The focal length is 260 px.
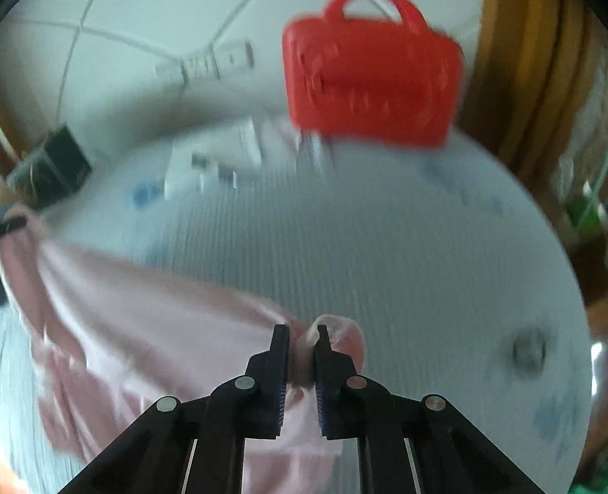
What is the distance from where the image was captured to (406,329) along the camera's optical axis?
26.2cm

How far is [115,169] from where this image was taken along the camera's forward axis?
525 millimetres

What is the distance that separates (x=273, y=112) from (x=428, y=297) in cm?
62.4

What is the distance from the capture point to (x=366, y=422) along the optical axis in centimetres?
5.8

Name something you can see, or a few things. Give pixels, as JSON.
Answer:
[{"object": "pink garment", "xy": [139, 334]}]

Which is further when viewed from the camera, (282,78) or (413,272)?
(282,78)

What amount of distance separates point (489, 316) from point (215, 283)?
35.5 centimetres

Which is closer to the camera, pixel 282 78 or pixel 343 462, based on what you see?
pixel 343 462

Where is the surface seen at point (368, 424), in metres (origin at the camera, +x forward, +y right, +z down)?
(0.057, 0.018, 0.048)

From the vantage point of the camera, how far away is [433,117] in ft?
1.193

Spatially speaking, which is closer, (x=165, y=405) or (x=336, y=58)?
(x=165, y=405)

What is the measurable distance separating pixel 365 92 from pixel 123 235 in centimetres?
47.9

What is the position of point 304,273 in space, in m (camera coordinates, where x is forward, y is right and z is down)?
(0.312, 0.000, 0.032)

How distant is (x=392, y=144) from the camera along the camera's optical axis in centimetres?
43.3

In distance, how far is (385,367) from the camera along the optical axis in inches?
9.50

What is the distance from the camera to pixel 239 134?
0.503m

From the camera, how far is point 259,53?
509mm

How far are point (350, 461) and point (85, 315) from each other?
0.298 metres
